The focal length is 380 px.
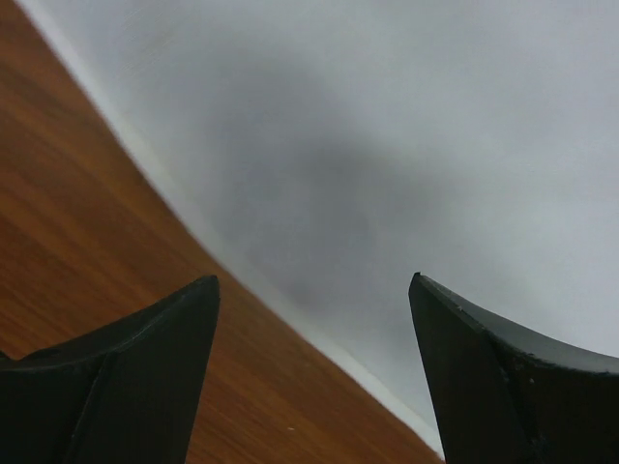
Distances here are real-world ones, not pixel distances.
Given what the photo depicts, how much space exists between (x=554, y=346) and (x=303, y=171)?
12.9cm

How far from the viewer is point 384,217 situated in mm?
185

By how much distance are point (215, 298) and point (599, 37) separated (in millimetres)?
187

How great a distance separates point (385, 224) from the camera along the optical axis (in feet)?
0.612

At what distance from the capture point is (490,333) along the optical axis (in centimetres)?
8.7

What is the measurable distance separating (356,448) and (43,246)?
0.704 feet

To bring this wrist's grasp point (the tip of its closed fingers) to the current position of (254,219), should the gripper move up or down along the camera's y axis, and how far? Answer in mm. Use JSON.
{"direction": "up", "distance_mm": 27}

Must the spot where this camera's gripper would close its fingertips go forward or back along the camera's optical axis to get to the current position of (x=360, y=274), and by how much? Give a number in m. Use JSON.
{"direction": "forward", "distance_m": 0.046}

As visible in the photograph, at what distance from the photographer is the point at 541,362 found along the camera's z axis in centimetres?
6.6

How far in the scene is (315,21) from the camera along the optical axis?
0.528 feet

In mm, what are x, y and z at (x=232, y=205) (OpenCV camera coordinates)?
(-42, -16, 189)

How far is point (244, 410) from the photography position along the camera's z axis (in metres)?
0.229

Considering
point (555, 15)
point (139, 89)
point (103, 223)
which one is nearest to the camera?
point (555, 15)

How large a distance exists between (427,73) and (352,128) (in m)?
0.039

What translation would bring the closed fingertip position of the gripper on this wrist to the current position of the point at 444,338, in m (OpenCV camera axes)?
(0.039, 0.012, -0.039)

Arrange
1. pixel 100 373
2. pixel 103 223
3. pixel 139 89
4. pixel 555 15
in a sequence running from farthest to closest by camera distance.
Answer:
pixel 103 223 > pixel 139 89 > pixel 555 15 > pixel 100 373

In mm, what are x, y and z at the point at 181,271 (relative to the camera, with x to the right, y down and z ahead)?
(-73, 18, 203)

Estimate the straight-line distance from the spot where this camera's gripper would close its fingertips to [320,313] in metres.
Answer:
0.060

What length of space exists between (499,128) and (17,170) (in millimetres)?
236

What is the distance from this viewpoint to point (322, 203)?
0.609 feet

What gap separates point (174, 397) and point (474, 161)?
153mm

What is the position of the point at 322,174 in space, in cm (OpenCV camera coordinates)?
(0.2, -3.0, 18.1)

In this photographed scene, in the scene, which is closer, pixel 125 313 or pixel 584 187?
pixel 584 187

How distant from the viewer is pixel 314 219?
0.619 ft

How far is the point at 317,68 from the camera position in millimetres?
167

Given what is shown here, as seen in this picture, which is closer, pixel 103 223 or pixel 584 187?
pixel 584 187
